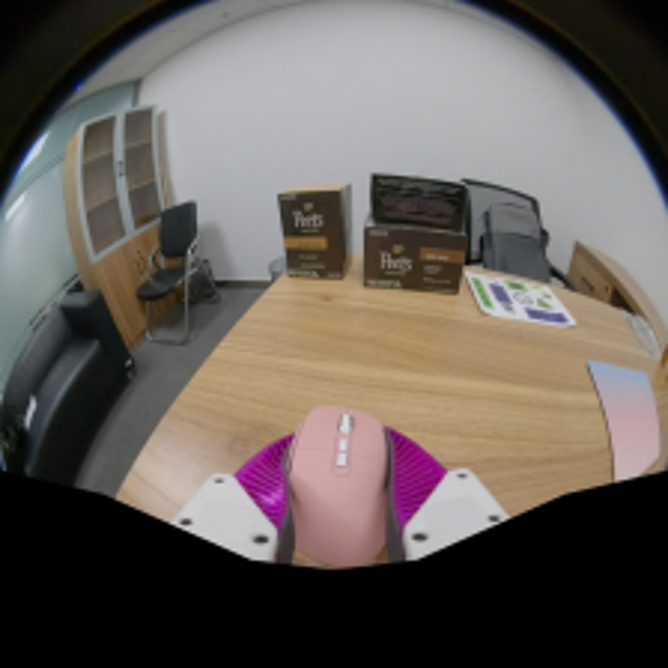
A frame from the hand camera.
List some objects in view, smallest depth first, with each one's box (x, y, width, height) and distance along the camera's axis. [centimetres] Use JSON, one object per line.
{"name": "brown coffee box", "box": [364, 215, 104, 80], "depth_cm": 34.9}
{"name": "colorful sticker sheet", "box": [465, 271, 111, 57], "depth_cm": 35.9}
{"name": "brown coffee box", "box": [277, 185, 75, 95], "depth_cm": 36.1}
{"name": "gray backpack", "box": [480, 203, 72, 80], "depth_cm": 81.9}
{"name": "black office chair", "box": [462, 179, 114, 113], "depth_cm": 82.8}
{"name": "black office chair", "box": [137, 203, 84, 143], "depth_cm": 150.2}

